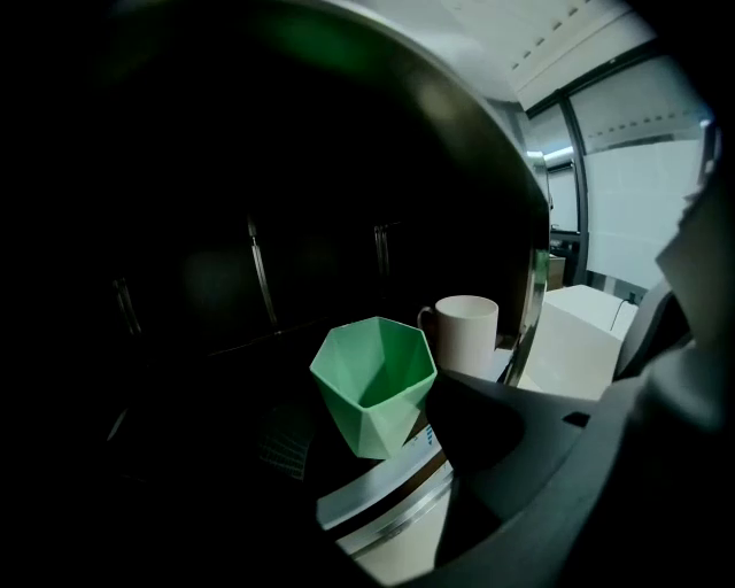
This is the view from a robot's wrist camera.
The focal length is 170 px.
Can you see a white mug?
Yes.

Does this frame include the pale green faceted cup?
Yes.

